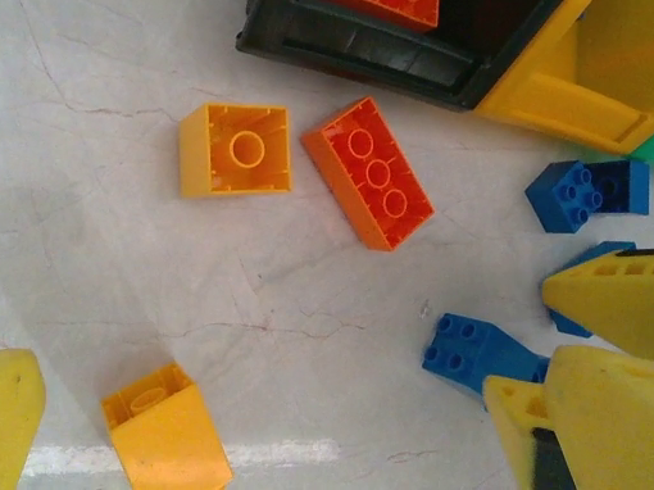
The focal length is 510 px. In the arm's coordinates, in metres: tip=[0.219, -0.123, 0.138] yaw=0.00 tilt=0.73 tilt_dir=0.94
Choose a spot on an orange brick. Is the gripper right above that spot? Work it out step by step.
Orange brick: at (360, 162)
Spot straight below the gripper: (148, 303)
Gap right in the picture ≈ 0.088 m
Gap up in the picture ≈ 0.059 m
Picture right, in the arm's axes = (cos(yaw), sin(yaw)) = (cos(0.00), sin(0.00)) = (1.000, 0.000)
Picture up, in the arm's axes = (-sin(yaw), cos(yaw)) = (0.000, 1.000)
Move = gap right * picture right + gap up * picture up = 0.088 * (1.000, 0.000) + 0.059 * (0.000, 1.000) = (0.088, 0.059) m
Goal = tip + move = (0.219, -0.123) + (0.088, 0.059) = (0.307, -0.064) m
Distance to move = sqrt(0.088^2 + 0.059^2) = 0.106 m
Lined up (within 0.02 m)? 0.106 >= 0.02, so no
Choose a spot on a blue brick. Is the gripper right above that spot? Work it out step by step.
Blue brick: at (562, 195)
Spot straight below the gripper: (148, 303)
Gap right in the picture ≈ 0.222 m
Gap up in the picture ≈ 0.049 m
Picture right, in the arm's axes = (cos(yaw), sin(yaw)) = (cos(0.00), sin(0.00)) = (1.000, 0.000)
Picture up, in the arm's axes = (-sin(yaw), cos(yaw)) = (0.000, 1.000)
Move = gap right * picture right + gap up * picture up = 0.222 * (1.000, 0.000) + 0.049 * (0.000, 1.000) = (0.222, 0.049) m
Goal = tip + move = (0.219, -0.123) + (0.222, 0.049) = (0.441, -0.074) m
Distance to move = sqrt(0.222^2 + 0.049^2) = 0.227 m
Lined up (within 0.02 m)? 0.227 >= 0.02, so no
